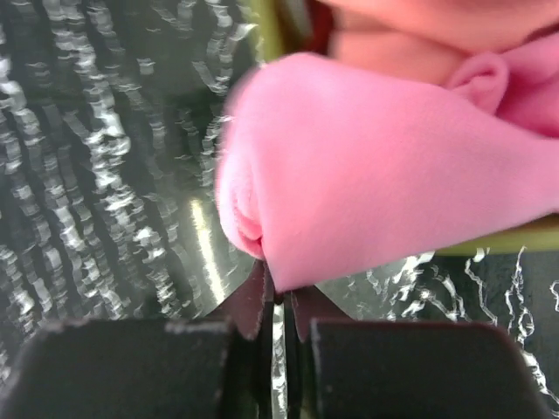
Input: In this picture, how far from the camera is the pink t-shirt at (384, 175), in meters?
Output: Roughly 0.116 m from the viewpoint.
Input: The pink t-shirt at (384, 175) is how far from the surface at (79, 92), in meters?
Output: Around 0.410 m.
Input: The surface at (162, 172) to the surface at (217, 128), how far, in meters?
Output: About 0.088 m apart.
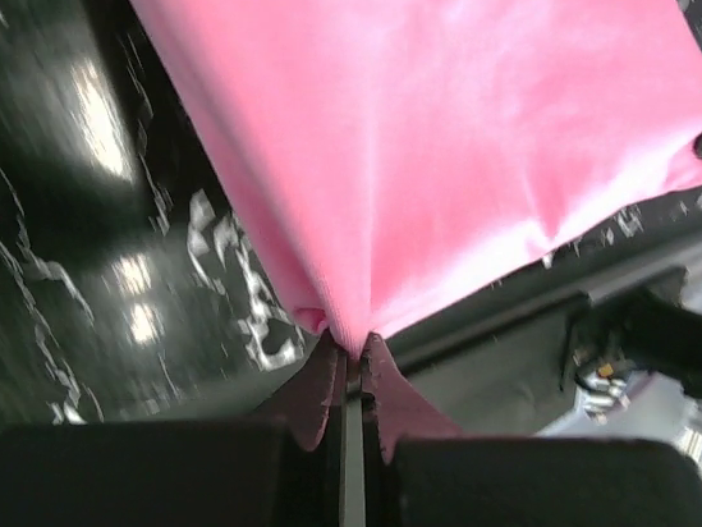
Input: In this picture, how far from the camera is the shirt at (437, 138), in meters?
Output: Roughly 0.177 m from the viewpoint.
Input: The surface at (519, 169) is how far from the shirt at (437, 138), in meters?
Output: Around 0.039 m.
Input: The surface at (19, 276) to the surface at (619, 117), how far, in meters?
Output: About 0.244 m apart.
